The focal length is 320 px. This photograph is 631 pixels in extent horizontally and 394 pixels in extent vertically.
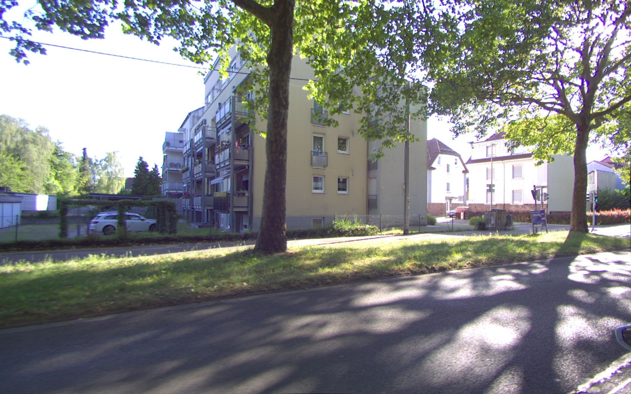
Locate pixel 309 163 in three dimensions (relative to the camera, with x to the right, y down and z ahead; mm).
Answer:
(-580, -2306, 21426)

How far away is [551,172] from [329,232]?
3515 centimetres

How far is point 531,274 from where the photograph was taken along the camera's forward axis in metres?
6.97

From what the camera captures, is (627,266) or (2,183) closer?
(627,266)

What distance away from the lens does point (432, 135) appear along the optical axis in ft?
192

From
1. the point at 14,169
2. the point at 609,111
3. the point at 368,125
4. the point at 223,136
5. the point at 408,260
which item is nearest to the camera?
the point at 408,260

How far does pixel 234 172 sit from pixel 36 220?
2541 centimetres

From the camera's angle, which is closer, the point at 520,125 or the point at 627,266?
the point at 627,266

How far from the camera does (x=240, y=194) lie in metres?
19.4

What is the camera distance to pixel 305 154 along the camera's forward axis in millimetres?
21281

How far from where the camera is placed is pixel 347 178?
75.6 feet

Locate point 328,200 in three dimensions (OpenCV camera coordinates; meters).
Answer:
(0.69, 0.06, 22.21)

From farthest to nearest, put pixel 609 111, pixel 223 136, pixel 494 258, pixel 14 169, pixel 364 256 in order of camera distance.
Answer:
pixel 14 169 → pixel 223 136 → pixel 609 111 → pixel 494 258 → pixel 364 256

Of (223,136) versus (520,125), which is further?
(223,136)

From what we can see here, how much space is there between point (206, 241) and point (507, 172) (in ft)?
130

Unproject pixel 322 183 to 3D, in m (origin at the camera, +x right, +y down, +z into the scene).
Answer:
(0.32, -1.04, 22.05)

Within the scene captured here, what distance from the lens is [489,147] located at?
42712mm

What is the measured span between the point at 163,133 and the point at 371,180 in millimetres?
34417

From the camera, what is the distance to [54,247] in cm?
1068

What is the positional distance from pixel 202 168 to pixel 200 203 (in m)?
2.78

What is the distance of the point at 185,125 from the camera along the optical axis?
1687 inches

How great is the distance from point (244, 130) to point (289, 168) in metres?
4.38

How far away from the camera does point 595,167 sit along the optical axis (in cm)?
5200
